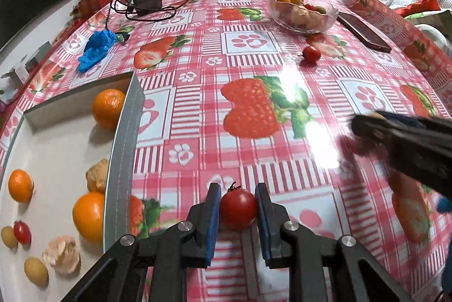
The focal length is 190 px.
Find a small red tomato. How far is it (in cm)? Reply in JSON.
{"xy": [239, 205], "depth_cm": 10.2}
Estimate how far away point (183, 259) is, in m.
0.06
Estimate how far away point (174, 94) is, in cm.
17.7
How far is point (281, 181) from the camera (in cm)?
13.0
